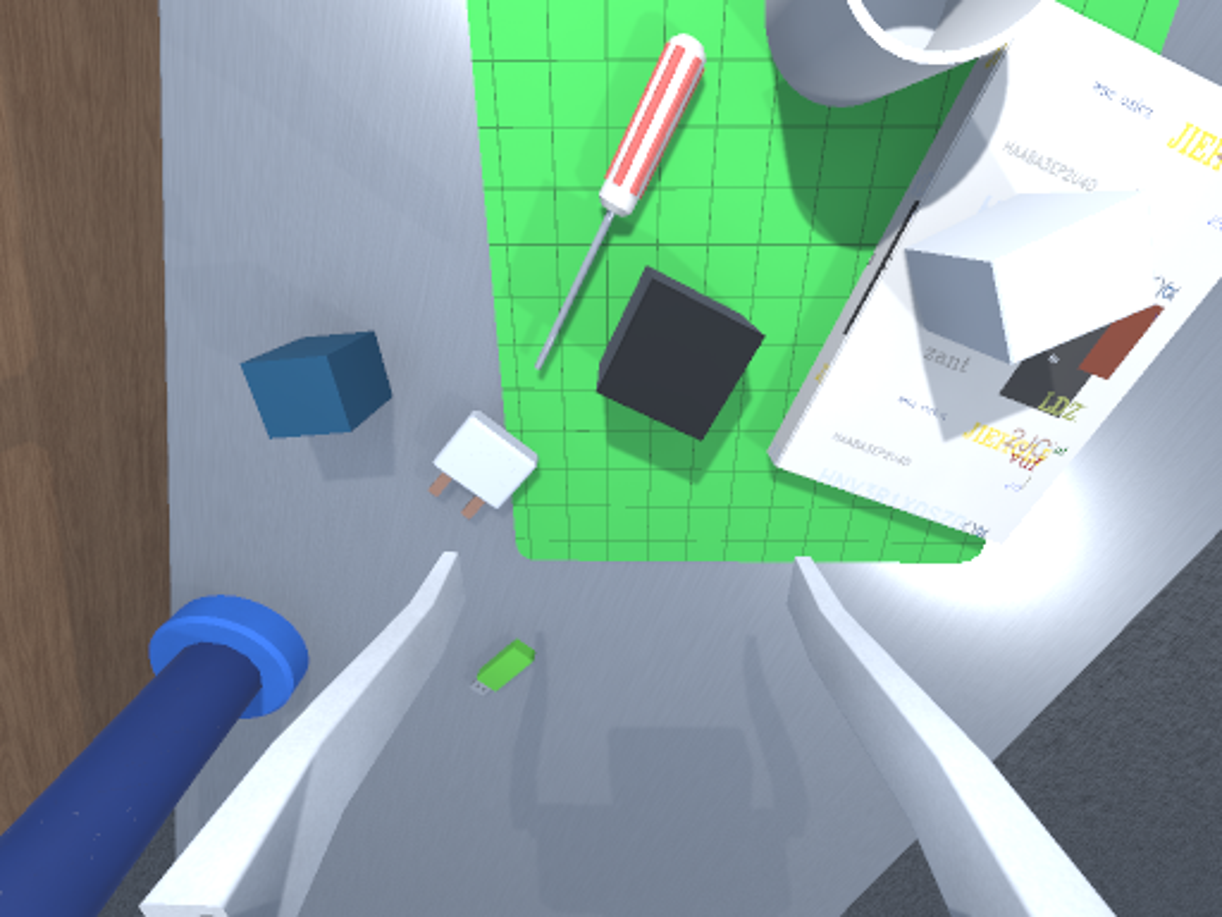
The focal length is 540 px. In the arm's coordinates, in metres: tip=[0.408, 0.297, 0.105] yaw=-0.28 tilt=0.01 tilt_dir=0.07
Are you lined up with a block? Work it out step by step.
Block: at (676, 354)
Going straight down, the gripper lands at: (622, 417)
Error right in the image ≈ 0.022 m
Error up in the image ≈ 0.048 m
Image right, in the arm's axes = (cos(yaw), sin(yaw)) = (cos(-0.28), sin(-0.28)) = (0.961, -0.276)
Image up, in the arm's axes = (-sin(yaw), cos(yaw)) = (0.276, 0.961)
Move = error right × image right + error up × image up = 0.022 × (0.961, -0.276) + 0.048 × (0.276, 0.961) = (0.034, 0.040) m
New position = tip + move = (0.408, 0.297) + (0.034, 0.040) = (0.442, 0.337) m
Distance to move = √(0.034² + 0.040²) = 0.052 m
Lined up (within 0.02 m)? 0.052 ≥ 0.02, so no
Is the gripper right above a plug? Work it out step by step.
Plug: at (483, 462)
Going straight down, the gripper lands at: (622, 417)
Error right in the image ≈ -0.074 m
Error up in the image ≈ -0.019 m
Image right, in the arm's axes = (cos(yaw), sin(yaw)) = (cos(-0.28), sin(-0.28)) = (0.961, -0.276)
Image up, in the arm's axes = (-sin(yaw), cos(yaw)) = (0.276, 0.961)
Move = error right × image right + error up × image up = -0.074 × (0.961, -0.276) + (-0.019) × (0.276, 0.961) = (-0.076, 0.002) m
New position = tip + move = (0.408, 0.297) + (-0.076, 0.002) = (0.332, 0.299) m
Distance to move = √((-0.076)² + 0.002²) = 0.076 m
Lined up (within 0.02 m)? 0.076 ≥ 0.02, so no
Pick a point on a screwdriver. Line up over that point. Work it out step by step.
Screwdriver: at (643, 146)
Going straight down, the gripper lands at: (622, 417)
Error right in the image ≈ 0.008 m
Error up in the image ≈ 0.124 m
Image right, in the arm's axes = (cos(yaw), sin(yaw)) = (cos(-0.28), sin(-0.28)) = (0.961, -0.276)
Image up, in the arm's axes = (-sin(yaw), cos(yaw)) = (0.276, 0.961)
Move = error right × image right + error up × image up = 0.008 × (0.961, -0.276) + 0.124 × (0.276, 0.961) = (0.042, 0.117) m
New position = tip + move = (0.408, 0.297) + (0.042, 0.117) = (0.450, 0.414) m
Distance to move = √(0.042² + 0.117²) = 0.124 m
Lined up already (within 0.02 m)? 0.124 ≥ 0.02, so no
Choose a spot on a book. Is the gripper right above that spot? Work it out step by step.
Book: at (970, 407)
Going straight down, the gripper lands at: (622, 417)
Error right in the image ≈ 0.169 m
Error up in the image ≈ 0.012 m
Image right, in the arm's axes = (cos(yaw), sin(yaw)) = (cos(-0.28), sin(-0.28)) = (0.961, -0.276)
Image up, in the arm's axes = (-sin(yaw), cos(yaw)) = (0.276, 0.961)
Move = error right × image right + error up × image up = 0.169 × (0.961, -0.276) + 0.012 × (0.276, 0.961) = (0.166, -0.035) m
New position = tip + move = (0.408, 0.297) + (0.166, -0.035) = (0.574, 0.262) m
Distance to move = √(0.166² + (-0.035)²) = 0.170 m
Lined up (within 0.02 m)? 0.170 ≥ 0.02, so no
